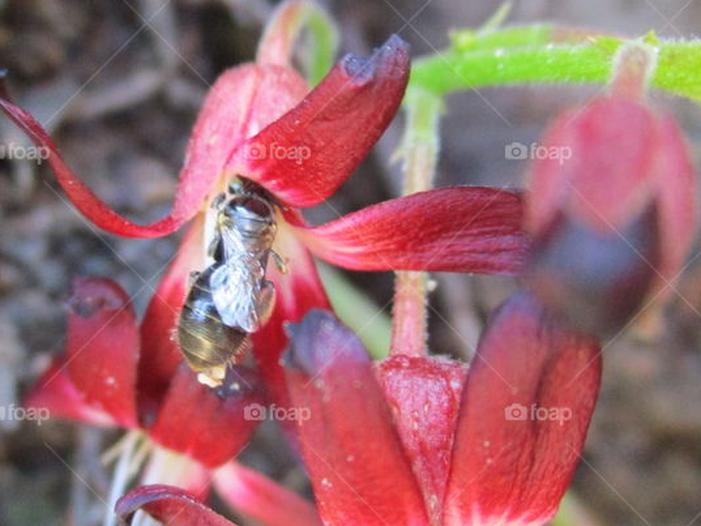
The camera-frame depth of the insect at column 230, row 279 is 1.9 in.
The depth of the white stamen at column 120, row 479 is 2.2 in.
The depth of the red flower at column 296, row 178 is 1.9 in.
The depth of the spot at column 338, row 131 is 1.8 in.
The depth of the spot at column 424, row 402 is 1.9 in.
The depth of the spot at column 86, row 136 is 2.6 in.
